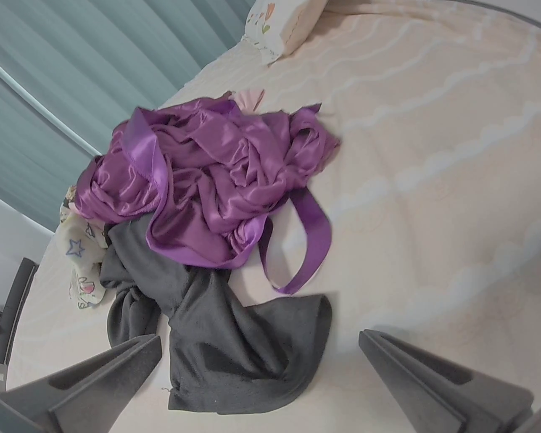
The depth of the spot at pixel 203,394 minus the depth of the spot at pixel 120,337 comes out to -6.9 centimeters.
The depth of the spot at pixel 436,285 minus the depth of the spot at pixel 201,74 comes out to -78.5 centimeters.
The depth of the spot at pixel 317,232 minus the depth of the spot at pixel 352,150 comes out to -3.2 centimeters.
